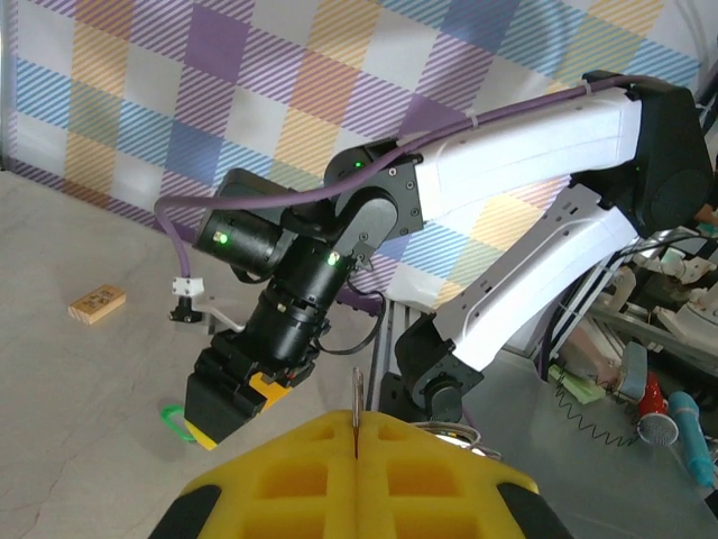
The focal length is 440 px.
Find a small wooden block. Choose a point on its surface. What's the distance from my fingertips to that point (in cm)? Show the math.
Where the fingertips would meet: at (356, 437), depth ≈ 9.3 cm
Small wooden block: at (103, 300), depth ≈ 51.9 cm
Forward = object depth − fingertip depth = 51.9 − 9.3 = 42.6 cm
Right of the fingertips ≈ -29.6 cm
Down from the fingertips ≈ 0.0 cm
Total distance = √(forward² + right² + down²) = √(42.6² + (-29.6)² + 0.0²) = 51.9 cm
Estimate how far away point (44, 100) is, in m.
0.735
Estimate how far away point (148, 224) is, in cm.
80.9
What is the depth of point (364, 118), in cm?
68.7
